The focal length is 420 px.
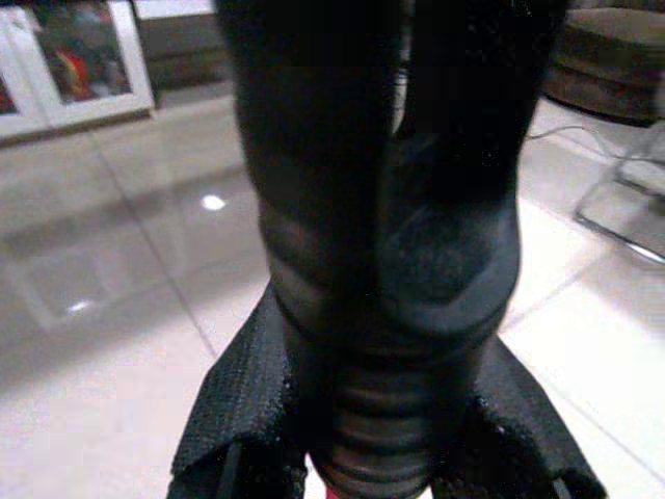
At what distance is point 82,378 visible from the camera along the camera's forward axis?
0.85m

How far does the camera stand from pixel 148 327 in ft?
3.07

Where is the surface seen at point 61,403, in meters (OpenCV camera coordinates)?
(-0.530, 0.303, 0.818)

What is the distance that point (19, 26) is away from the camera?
1.24 meters

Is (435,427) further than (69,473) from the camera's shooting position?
No

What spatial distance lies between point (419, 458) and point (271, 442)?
0.02 meters

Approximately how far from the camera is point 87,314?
953 mm

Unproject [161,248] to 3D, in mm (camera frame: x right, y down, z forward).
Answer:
(-452, 1, 1105)

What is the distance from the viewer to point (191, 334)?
3.056 ft

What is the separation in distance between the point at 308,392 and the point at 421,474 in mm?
25

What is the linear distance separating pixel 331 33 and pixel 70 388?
3.286 feet

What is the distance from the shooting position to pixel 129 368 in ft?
2.86

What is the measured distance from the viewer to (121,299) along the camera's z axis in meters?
0.98

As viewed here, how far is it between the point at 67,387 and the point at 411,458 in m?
0.98

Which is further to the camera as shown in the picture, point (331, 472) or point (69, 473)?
point (69, 473)

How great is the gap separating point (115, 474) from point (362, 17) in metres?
0.90

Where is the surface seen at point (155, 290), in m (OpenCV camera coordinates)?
(-0.427, 0.101, 1.008)

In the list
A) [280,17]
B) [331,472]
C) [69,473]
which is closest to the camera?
[280,17]

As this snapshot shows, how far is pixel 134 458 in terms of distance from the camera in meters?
0.76

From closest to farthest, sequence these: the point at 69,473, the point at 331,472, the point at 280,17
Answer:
the point at 280,17, the point at 331,472, the point at 69,473

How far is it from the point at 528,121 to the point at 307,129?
3.2cm

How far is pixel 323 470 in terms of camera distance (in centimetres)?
7.0

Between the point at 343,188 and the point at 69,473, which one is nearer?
the point at 343,188
